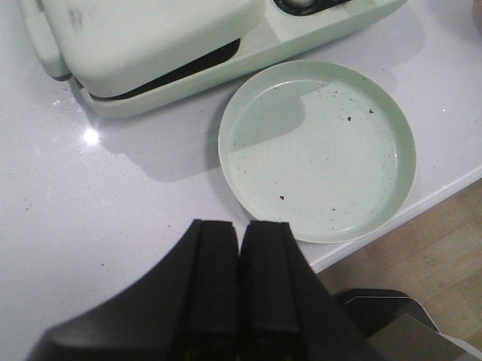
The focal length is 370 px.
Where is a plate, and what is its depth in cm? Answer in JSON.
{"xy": [317, 144], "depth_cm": 37.1}
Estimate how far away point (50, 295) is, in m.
0.31
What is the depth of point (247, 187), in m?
0.35
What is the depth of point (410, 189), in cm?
33.8
